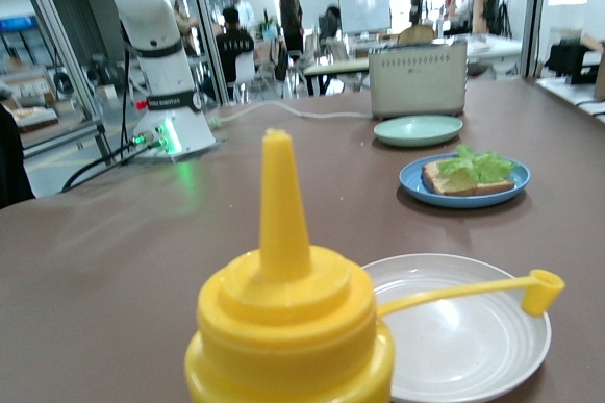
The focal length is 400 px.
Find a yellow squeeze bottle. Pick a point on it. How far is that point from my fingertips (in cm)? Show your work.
Where the fingertips would meet: pixel (309, 398), depth ≈ 16.4 cm
Yellow squeeze bottle: pixel (290, 354), depth ≈ 7.7 cm
Ahead = object depth - fingertip depth = 7.7 - 16.4 = -8.7 cm
Right of the fingertips ≈ 0.2 cm
Down from the fingertips ≈ -4.0 cm
Distance = √(ahead² + right² + down²) = √((-8.7)² + 0.2² + (-4.0)²) = 9.6 cm
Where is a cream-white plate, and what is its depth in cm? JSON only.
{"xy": [465, 349], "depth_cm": 34.2}
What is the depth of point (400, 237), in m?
0.532
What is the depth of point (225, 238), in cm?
58.3
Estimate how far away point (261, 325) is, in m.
0.079
